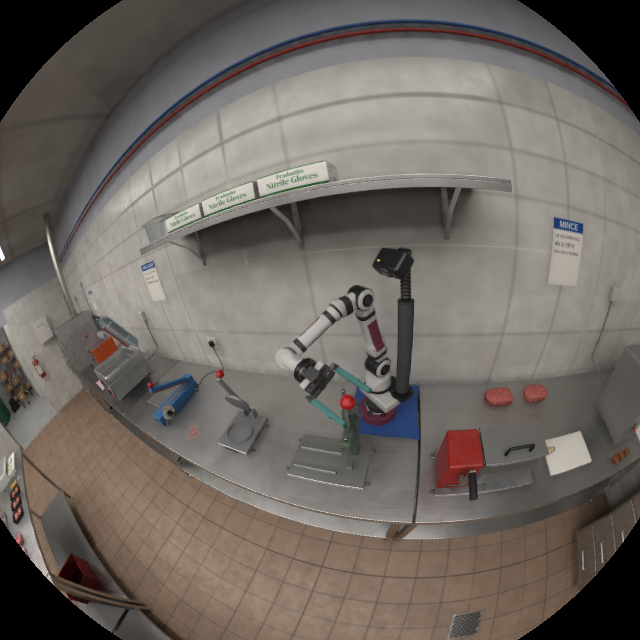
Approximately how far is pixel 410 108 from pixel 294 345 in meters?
0.921

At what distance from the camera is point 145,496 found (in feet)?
3.991

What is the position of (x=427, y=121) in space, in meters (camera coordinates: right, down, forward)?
(0.382, -0.705, 0.520)

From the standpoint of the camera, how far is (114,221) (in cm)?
117.4

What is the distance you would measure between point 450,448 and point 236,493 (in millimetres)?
1489

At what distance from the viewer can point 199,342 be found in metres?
1.441

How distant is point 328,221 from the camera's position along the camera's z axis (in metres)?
0.825

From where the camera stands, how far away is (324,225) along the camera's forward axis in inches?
32.97

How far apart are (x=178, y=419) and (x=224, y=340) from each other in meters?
0.579

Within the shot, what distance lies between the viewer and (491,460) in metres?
0.448

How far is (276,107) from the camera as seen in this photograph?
2.040 feet

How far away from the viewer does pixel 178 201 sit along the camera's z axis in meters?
0.952

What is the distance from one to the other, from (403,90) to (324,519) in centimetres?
216.0

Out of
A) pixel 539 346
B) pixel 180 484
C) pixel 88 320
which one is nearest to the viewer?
pixel 539 346

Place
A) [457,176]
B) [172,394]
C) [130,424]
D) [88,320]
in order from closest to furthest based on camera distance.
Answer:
[457,176], [172,394], [130,424], [88,320]

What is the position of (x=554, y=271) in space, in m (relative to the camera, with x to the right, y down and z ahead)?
(1.008, -0.208, 0.582)

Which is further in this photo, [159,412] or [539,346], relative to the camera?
[159,412]

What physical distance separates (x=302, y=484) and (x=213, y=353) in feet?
3.532

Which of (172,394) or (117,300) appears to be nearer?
(172,394)

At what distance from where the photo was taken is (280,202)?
54.8 cm

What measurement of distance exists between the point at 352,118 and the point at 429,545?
2.277 meters

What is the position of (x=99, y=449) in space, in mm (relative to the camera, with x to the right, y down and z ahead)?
(-2915, 1712, 1603)

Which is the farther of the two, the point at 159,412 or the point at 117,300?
the point at 117,300
